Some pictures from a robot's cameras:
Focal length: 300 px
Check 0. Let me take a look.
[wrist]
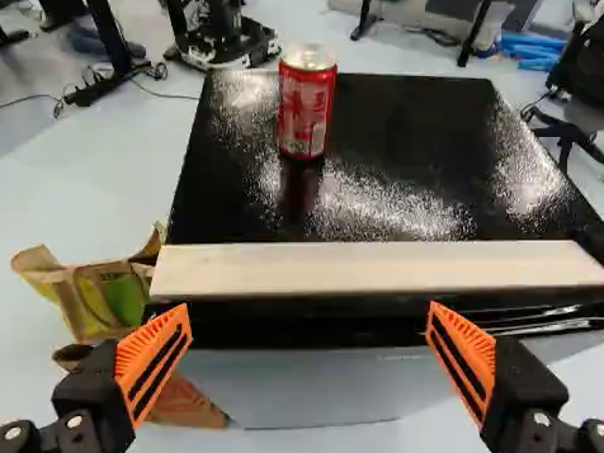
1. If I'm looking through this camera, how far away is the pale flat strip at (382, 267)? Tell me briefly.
It's about 27.8 cm away.
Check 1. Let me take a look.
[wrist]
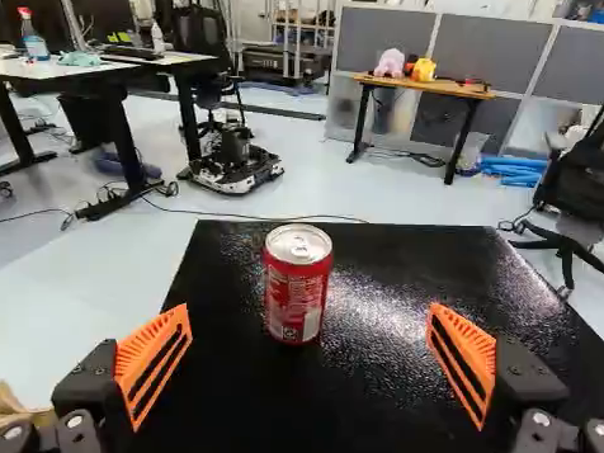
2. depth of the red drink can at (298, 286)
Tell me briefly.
Depth: 25.5 cm.
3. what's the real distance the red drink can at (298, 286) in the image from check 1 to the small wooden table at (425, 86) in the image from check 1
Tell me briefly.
The distance is about 251.6 cm.
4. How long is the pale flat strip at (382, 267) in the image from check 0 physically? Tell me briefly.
About 42.7 cm, I think.
